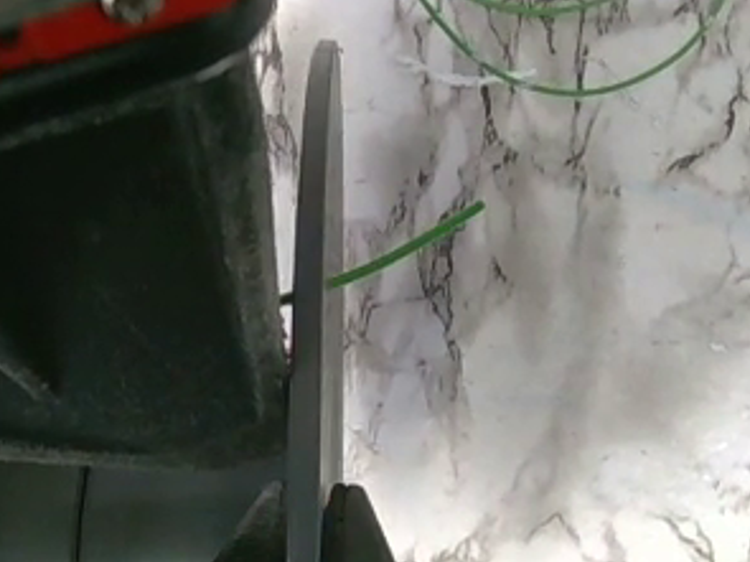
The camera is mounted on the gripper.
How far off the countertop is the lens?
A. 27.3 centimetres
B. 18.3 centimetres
A
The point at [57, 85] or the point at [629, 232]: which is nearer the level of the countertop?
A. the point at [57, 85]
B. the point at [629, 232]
B
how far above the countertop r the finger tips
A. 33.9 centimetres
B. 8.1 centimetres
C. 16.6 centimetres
C
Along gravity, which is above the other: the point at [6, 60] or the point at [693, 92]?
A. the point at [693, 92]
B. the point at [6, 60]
B
